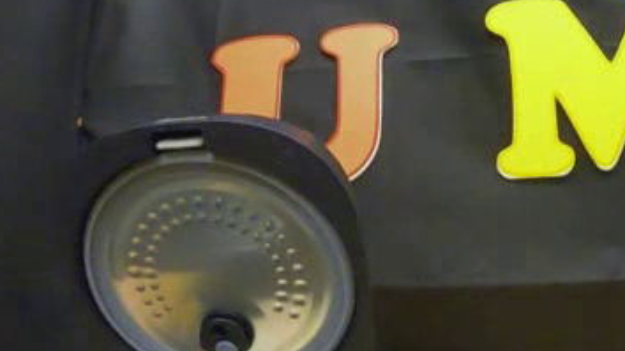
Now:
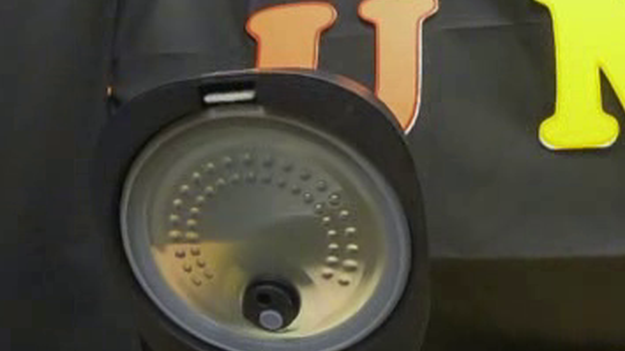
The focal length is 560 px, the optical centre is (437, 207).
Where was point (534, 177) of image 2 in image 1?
[491, 206]
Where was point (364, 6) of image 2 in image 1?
[326, 38]
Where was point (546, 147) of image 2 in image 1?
[503, 176]
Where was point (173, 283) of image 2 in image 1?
[135, 314]
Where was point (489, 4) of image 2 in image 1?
[448, 35]
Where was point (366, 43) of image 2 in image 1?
[328, 75]
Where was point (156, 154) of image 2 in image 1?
[115, 195]
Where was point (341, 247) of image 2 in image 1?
[290, 283]
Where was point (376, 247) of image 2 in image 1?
[322, 283]
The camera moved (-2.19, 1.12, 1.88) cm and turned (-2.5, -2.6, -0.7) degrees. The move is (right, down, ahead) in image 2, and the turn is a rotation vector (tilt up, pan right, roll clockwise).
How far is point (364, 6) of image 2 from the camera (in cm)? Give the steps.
In image 1: (326, 38)
Lens distortion: too large to triangulate
Depth ≈ 82.1 cm
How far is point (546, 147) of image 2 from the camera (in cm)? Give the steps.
In image 1: (503, 176)
Lens distortion: too large to triangulate
Depth ≈ 76.4 cm
